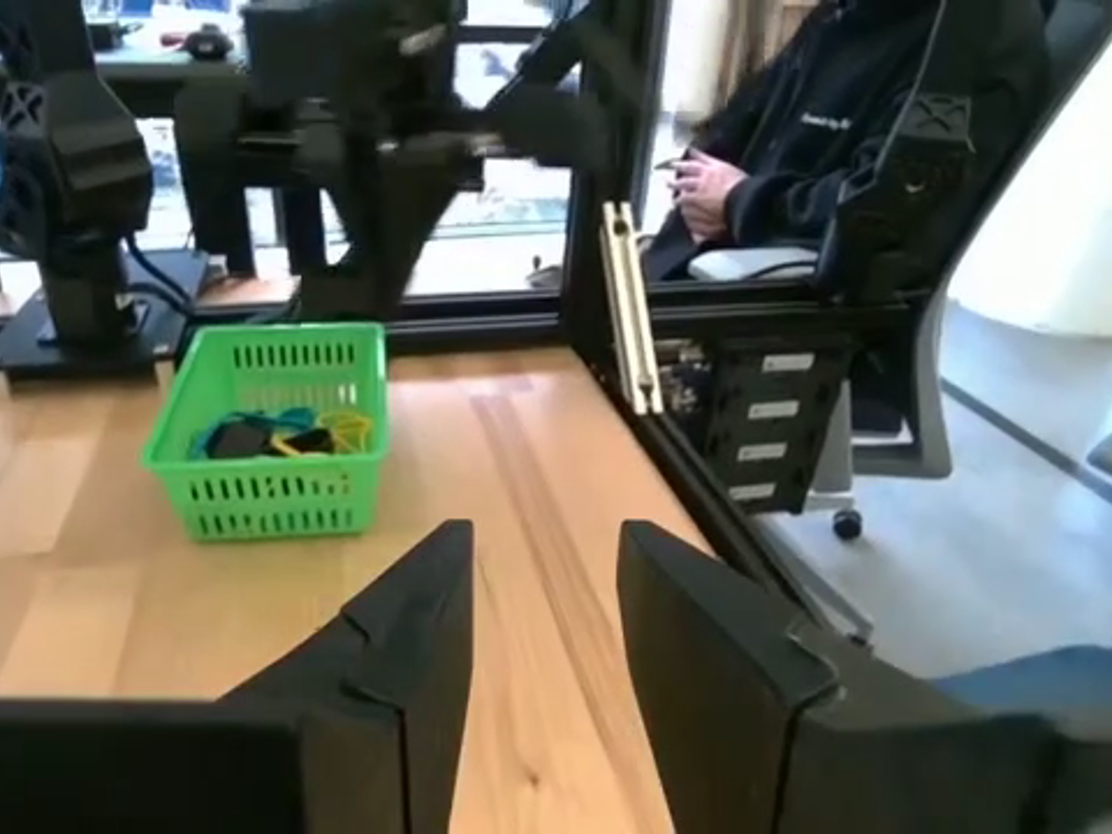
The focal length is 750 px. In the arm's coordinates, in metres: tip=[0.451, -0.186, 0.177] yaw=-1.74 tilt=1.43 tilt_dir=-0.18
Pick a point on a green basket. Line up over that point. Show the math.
Green basket: at (274, 432)
Going straight down, the gripper lands: below the image
Offset right in the image ≈ -0.115 m
Offset up in the image ≈ 0.273 m
Image right, in the arm's axes = (cos(yaw), sin(yaw)) = (cos(-1.74), sin(-1.74)) = (-0.168, -0.986)
Image up, in the arm's axes = (-sin(yaw), cos(yaw)) = (0.986, -0.168)
Move = offset right × image right + offset up × image up = -0.115 × (-0.168, -0.986) + 0.273 × (0.986, -0.168) = (0.288, 0.068) m
New position = tip + move = (0.451, -0.186) + (0.288, 0.068) = (0.739, -0.118) m
Length of the move = √(0.288² + 0.068²) = 0.296 m
Lined up to begin with (within 0.02 m)? 0.296 ≥ 0.02, so no
